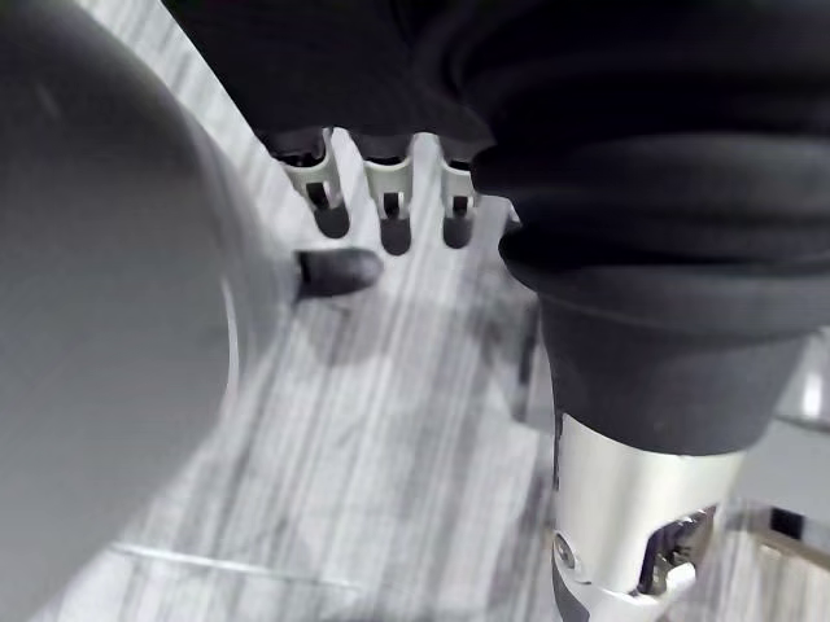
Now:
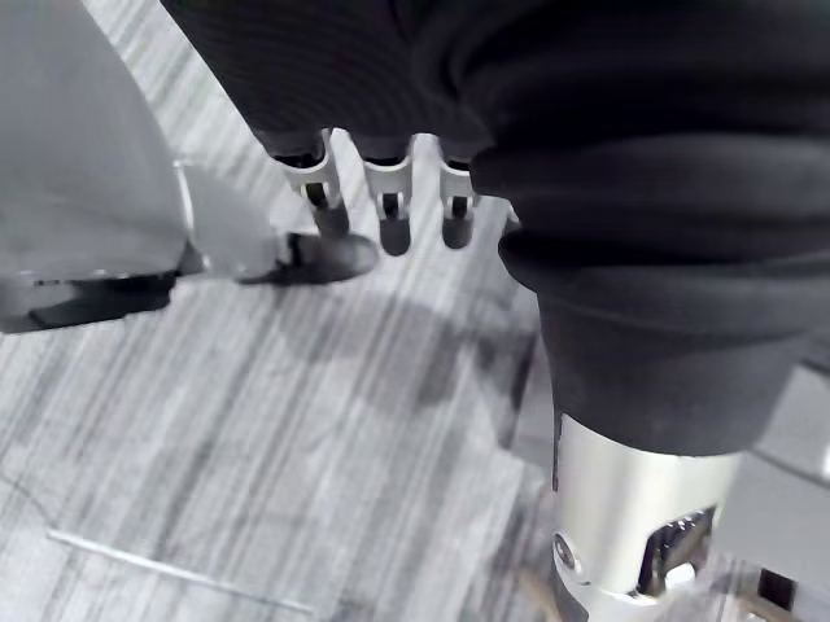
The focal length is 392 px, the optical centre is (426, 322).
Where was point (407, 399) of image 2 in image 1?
[423, 388]
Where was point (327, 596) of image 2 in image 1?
[372, 572]
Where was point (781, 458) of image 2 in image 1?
hidden
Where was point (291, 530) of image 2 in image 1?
[332, 518]
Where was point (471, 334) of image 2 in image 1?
[477, 321]
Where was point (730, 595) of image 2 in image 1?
[744, 532]
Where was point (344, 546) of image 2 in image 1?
[381, 526]
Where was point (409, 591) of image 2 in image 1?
[445, 560]
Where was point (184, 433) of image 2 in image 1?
[224, 442]
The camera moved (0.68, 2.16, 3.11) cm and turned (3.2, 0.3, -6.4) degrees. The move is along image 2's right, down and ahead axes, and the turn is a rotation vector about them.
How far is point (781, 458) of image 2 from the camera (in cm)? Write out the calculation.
Match in image 1: hidden, so can't triangulate
Depth by eye: about 25.1 cm
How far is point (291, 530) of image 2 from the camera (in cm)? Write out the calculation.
Match in image 1: (332, 518)
Lens distortion: small
With the camera's turn undone = (332, 518) rotated by (-3.2, -0.3, 6.4) degrees = (304, 534)
Parallax in x = 304 - 291 = 13 px
Pixels from centre = 304 - 426 = -122 px
Depth = (focal length * move right - pixels from centre * move ahead) / parallax = (392 * 0.68 - (-122) * 3.11) / 13 = (266.56 - (-379.42)) / 13 = 645.98 / 13 = 49.7 cm
